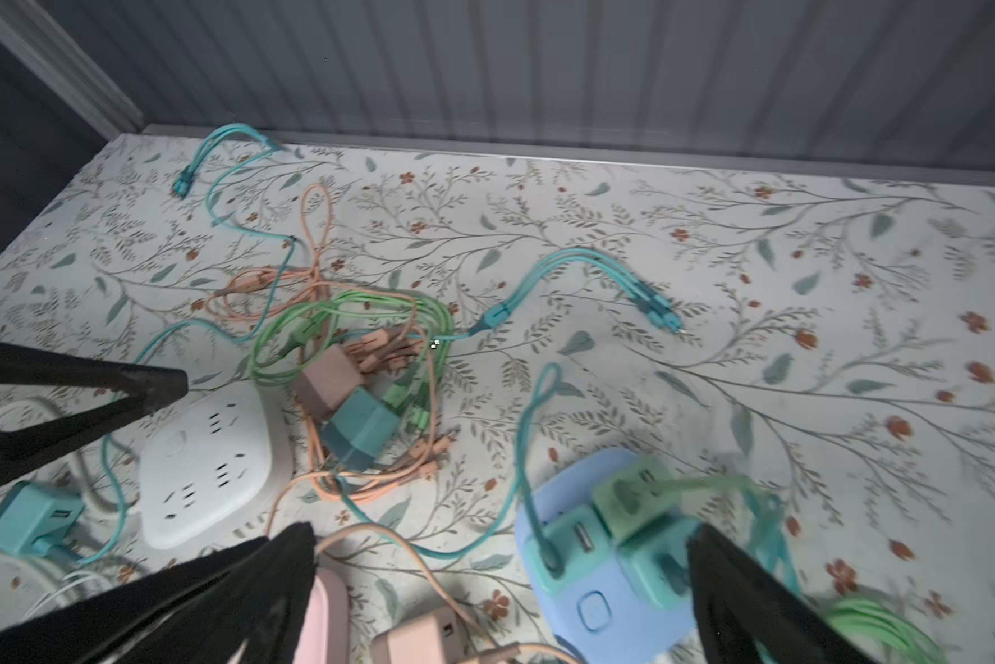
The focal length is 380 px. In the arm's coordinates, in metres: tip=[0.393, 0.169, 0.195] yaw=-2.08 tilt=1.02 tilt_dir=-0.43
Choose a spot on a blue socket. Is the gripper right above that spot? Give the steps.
Blue socket: pixel (594, 610)
Where the gripper would land: (525, 559)
Error right in the picture ≈ 0.034 m
Error up in the picture ≈ -0.022 m
Picture right, in the arm's axes = (cos(yaw), sin(yaw)) = (cos(-2.08), sin(-2.08)) = (-0.487, -0.873)
Picture up, in the arm's axes = (-sin(yaw), cos(yaw)) = (0.873, -0.487)
Move = error right × picture right + error up × picture up = 0.034 × (-0.487, -0.873) + (-0.022) × (0.873, -0.487) = (-0.036, -0.019) m
Goal = tip + move = (0.393, 0.169) + (-0.036, -0.019) = (0.357, 0.150) m
Length of the move = √((-0.036)² + (-0.019)²) = 0.041 m
Lined up (within 0.02 m)? 0.041 ≥ 0.02, so no
